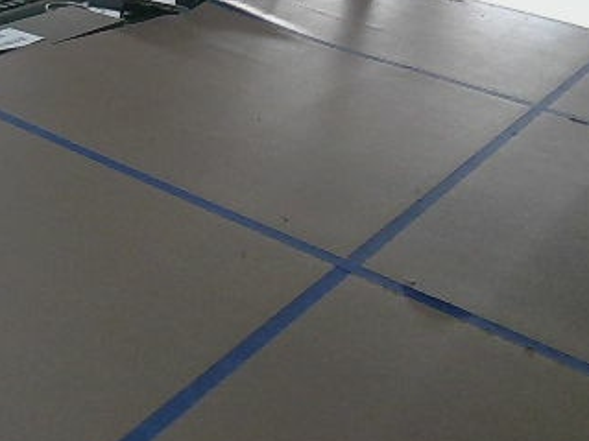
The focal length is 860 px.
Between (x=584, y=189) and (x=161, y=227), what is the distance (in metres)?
0.34

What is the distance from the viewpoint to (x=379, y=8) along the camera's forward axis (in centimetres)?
108.6

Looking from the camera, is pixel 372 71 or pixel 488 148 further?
pixel 372 71

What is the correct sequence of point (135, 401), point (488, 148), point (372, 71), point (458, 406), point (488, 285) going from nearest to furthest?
1. point (135, 401)
2. point (458, 406)
3. point (488, 285)
4. point (488, 148)
5. point (372, 71)

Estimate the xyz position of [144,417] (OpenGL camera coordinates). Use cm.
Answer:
(-6.5, -8.6, -37.7)

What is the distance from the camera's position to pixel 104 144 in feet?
2.01

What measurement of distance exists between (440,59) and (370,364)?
555 mm

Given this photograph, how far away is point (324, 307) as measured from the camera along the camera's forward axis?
473 mm

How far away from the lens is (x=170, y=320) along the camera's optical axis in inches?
17.38

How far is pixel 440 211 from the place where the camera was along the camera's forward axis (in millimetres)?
598

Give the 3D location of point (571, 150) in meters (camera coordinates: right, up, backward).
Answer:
(0.236, 0.060, -0.738)

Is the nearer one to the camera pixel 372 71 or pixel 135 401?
pixel 135 401

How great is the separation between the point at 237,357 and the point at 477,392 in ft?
0.39

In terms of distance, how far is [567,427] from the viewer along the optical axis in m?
0.41

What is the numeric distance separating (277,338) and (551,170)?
0.35m

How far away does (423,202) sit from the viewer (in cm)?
60.9

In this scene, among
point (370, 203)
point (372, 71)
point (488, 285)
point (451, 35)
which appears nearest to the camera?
point (488, 285)

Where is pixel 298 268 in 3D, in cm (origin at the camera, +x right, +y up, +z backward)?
(0.2, -2.8, -50.4)

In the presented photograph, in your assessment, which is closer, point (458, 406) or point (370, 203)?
point (458, 406)

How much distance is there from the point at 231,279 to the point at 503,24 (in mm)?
742

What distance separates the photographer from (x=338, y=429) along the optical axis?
0.39 metres

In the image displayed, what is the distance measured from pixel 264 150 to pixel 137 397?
29.5cm

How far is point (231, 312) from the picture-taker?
0.46 metres
